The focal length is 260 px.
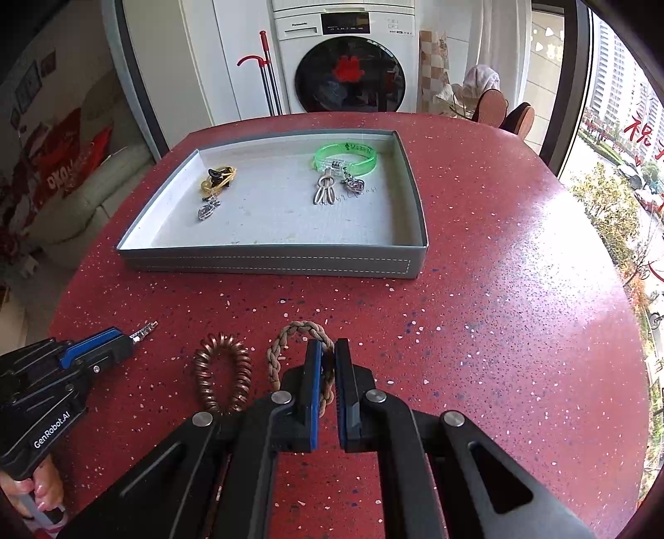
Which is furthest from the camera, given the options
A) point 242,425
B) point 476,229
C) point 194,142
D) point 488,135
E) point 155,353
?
point 194,142

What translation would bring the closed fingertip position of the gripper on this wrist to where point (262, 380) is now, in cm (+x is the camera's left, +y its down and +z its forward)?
(4.2, 2.7, 2.6)

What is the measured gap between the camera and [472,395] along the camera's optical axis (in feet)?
0.44

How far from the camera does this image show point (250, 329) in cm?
17.8

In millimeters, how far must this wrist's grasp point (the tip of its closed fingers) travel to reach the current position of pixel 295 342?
46

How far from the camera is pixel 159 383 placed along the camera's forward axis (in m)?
0.16

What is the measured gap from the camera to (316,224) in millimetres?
228

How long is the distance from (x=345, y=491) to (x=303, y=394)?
0.307 feet

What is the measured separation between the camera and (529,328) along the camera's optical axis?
15.2 centimetres

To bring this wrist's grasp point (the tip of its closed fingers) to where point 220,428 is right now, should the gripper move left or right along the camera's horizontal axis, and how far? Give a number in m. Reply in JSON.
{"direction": "left", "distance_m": 0.032}

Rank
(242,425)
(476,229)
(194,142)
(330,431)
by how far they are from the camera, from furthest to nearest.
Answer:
(194,142) → (476,229) → (330,431) → (242,425)

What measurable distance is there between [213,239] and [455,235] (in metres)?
0.23

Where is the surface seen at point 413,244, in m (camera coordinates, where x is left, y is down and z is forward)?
(-0.071, -0.031, 0.194)

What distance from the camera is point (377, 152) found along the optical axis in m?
0.30

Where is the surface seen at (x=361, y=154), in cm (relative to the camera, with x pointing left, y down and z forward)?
(-4.8, -16.6, 29.9)

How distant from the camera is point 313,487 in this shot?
114 millimetres

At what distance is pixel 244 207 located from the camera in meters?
0.26

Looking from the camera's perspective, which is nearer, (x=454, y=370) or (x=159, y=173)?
(x=454, y=370)

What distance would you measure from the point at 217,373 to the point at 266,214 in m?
0.16

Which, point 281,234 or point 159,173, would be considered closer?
point 281,234

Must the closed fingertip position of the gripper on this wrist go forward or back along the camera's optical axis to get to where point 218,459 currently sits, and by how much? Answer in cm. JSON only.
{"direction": "back", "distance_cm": 7.4}

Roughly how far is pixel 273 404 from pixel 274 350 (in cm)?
7.0

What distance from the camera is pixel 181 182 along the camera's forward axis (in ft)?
0.96

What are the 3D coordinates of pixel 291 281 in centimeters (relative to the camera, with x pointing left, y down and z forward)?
(2.6, -0.2, 19.9)

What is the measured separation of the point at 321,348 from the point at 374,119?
44.5 cm

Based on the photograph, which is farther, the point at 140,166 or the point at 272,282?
the point at 140,166

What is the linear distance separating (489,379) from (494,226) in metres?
0.16
